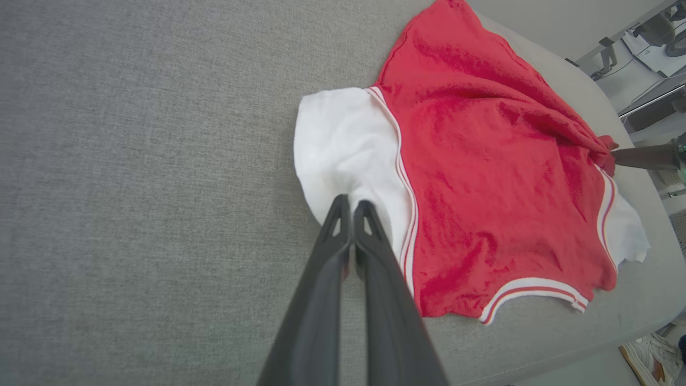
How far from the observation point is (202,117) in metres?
0.161

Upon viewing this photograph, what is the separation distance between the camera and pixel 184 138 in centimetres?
15.3

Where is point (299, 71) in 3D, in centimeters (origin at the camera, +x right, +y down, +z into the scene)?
(-3.2, -8.6, 20.0)

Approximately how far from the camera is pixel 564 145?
0.308m

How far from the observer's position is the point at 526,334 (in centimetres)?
21.6

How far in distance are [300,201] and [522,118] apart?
263 millimetres

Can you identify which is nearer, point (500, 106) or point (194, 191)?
point (194, 191)

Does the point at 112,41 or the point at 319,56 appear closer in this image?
the point at 112,41

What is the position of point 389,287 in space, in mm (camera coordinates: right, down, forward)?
(12, 26, 66)

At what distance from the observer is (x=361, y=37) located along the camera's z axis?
24.2 cm

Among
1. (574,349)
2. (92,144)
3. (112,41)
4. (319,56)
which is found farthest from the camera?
(574,349)

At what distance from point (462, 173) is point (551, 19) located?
2.315 ft

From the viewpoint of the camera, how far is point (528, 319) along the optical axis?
8.66 inches

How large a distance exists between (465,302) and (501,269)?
0.051m

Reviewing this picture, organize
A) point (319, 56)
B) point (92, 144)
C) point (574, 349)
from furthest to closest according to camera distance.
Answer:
point (574, 349), point (319, 56), point (92, 144)

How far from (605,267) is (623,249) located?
0.074 metres

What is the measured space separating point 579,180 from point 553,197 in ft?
0.194

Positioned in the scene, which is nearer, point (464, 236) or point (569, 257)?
point (464, 236)

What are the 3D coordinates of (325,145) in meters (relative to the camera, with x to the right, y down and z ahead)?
(-0.011, -0.024, 0.165)

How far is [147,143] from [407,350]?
164mm

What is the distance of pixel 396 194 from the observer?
0.573ft

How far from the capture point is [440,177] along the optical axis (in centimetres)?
21.1

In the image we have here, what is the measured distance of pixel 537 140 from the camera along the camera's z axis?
0.286 m
